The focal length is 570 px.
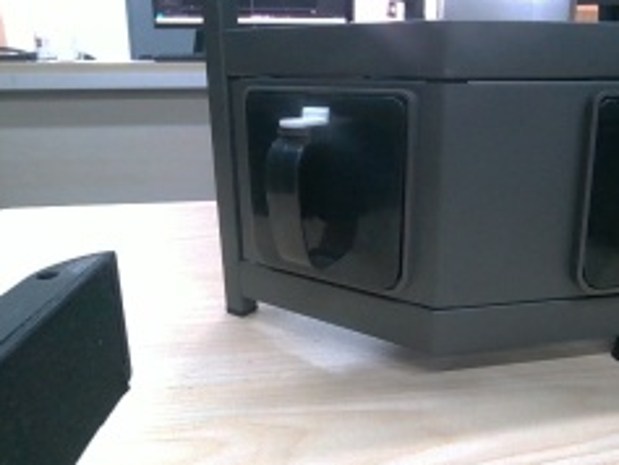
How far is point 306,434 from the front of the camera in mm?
158

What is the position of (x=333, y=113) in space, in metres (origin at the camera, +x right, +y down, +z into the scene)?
(0.007, -0.037, 0.175)

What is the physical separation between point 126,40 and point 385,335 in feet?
10.886

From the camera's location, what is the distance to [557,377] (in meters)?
0.184

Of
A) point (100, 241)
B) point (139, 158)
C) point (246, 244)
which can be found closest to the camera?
point (246, 244)

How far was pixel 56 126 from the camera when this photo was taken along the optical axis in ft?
4.999

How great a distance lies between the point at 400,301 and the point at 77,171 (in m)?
1.546

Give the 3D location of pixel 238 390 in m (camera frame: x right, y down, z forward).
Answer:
(-0.022, 0.050, 0.181)

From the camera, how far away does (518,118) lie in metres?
0.160

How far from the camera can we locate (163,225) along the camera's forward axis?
0.357m

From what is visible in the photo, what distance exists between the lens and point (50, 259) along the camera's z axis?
11.67 inches

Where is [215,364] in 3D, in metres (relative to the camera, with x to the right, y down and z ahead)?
(-0.032, 0.045, 0.197)

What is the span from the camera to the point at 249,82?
0.194 m

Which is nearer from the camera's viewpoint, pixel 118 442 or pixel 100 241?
pixel 118 442

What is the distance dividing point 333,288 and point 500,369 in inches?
2.49

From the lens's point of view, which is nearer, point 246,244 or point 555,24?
point 555,24

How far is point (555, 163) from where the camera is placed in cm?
16.7

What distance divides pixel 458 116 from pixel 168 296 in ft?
0.508

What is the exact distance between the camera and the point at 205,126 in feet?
5.204

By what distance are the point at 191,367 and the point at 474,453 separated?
3.78 inches

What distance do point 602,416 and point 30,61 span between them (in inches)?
65.77

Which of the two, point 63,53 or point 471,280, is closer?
point 471,280

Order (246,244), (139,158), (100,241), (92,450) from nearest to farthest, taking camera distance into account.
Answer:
(92,450)
(246,244)
(100,241)
(139,158)
